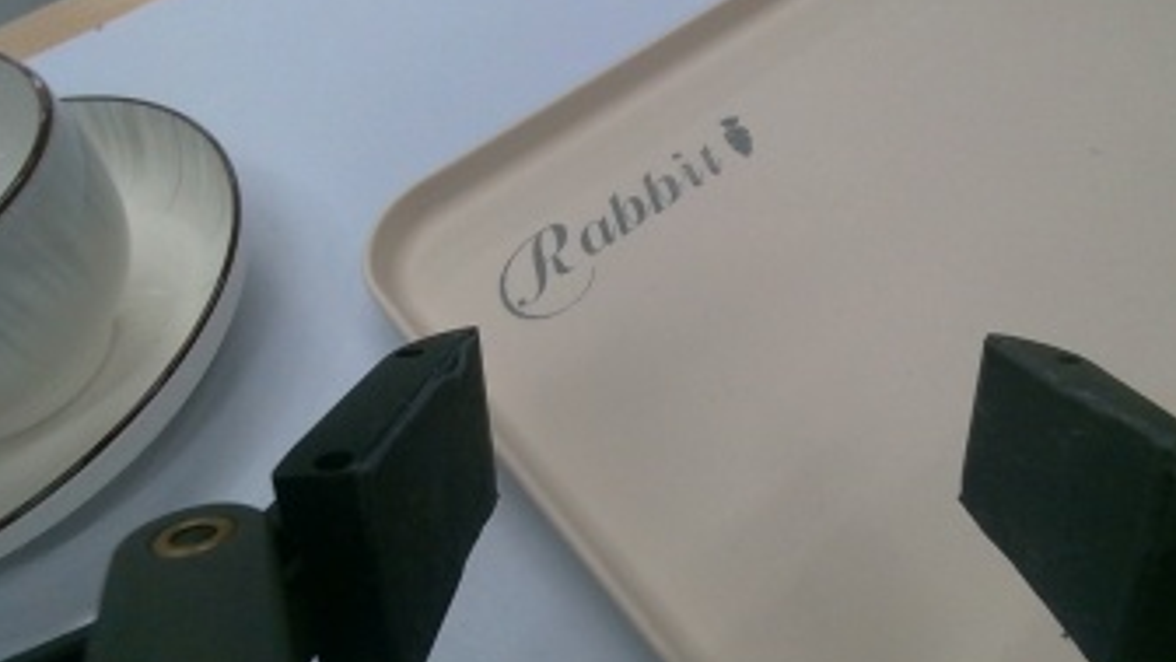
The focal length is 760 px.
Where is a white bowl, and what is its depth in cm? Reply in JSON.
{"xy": [33, 222], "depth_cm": 16.9}
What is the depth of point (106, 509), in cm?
20.4
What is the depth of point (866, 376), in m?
0.20
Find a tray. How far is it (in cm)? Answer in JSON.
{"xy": [894, 169], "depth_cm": 23.5}
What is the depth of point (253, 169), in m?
0.28
